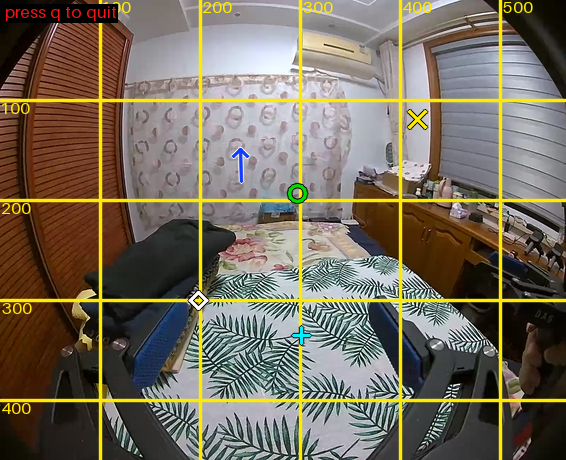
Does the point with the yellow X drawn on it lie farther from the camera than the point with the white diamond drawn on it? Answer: yes
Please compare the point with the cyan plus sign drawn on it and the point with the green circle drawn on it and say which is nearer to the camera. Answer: the point with the cyan plus sign drawn on it
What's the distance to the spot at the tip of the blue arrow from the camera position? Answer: 187 cm
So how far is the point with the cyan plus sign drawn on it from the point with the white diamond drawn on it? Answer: 18 cm
